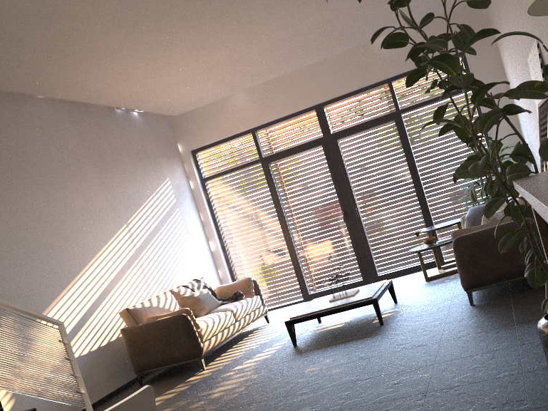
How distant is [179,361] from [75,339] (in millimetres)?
1147

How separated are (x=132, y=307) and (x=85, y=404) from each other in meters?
2.16

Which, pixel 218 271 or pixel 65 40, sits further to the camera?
pixel 218 271

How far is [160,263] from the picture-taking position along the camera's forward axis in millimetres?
8932

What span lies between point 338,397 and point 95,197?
15.5 ft

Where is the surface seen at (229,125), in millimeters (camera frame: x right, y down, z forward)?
(-708, -1262, 10257)

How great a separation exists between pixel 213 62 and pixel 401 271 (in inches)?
166

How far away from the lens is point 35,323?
508cm

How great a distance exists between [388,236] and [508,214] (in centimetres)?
649

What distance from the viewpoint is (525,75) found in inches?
237

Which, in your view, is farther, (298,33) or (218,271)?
(218,271)

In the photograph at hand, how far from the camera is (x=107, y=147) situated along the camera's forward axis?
8.64 metres

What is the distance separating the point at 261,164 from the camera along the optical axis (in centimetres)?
1031

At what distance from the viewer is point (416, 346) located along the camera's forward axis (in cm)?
510

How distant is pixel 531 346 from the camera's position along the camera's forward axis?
4.14 metres

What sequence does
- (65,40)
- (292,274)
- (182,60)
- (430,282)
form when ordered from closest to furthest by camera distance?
(65,40) < (182,60) < (430,282) < (292,274)

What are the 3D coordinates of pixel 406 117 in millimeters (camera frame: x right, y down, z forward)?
(1991, -1312, 9518)

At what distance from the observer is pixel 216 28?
672 cm

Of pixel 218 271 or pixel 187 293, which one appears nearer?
pixel 187 293

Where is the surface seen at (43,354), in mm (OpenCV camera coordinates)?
(-1830, 1187, 5049)

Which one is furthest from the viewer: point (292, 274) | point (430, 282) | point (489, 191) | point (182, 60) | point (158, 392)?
point (292, 274)

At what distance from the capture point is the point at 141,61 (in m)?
7.05

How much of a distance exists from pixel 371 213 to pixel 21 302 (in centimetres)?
536
